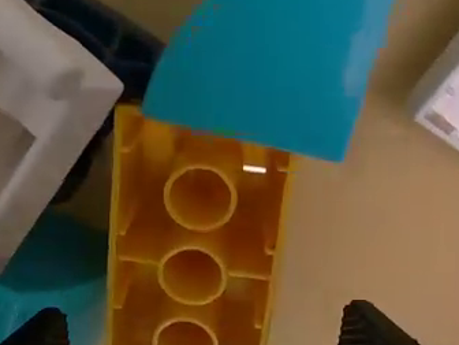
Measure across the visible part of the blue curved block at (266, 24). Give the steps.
True span ≈ 2.6 cm
Edges: (196, 7), (377, 52)
Apparent span = √((377 - 196)² + (52 - 7)²) = 187 px
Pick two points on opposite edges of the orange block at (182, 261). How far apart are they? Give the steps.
True span ≈ 3.1 cm
Edges: (111, 253), (275, 273)
Apparent span = √((275 - 111)² + (273 - 253)²) = 165 px
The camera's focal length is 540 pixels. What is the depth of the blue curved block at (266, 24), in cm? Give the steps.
Depth = focal length × true span / apparent span = 540 × 2.6 / 187 = 7.5 cm
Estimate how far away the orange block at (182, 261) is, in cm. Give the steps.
Depth = focal length × true span / apparent span = 540 × 3.1 / 165 = 10.1 cm
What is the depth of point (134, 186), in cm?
10.0
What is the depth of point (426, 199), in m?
0.12
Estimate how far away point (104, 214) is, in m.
0.13
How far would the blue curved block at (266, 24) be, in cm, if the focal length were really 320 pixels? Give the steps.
Depth = focal length × true span / apparent span = 320 × 2.6 / 187 = 4.4 cm
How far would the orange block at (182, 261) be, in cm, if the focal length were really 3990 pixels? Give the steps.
Depth = focal length × true span / apparent span = 3990 × 3.1 / 165 = 75.0 cm
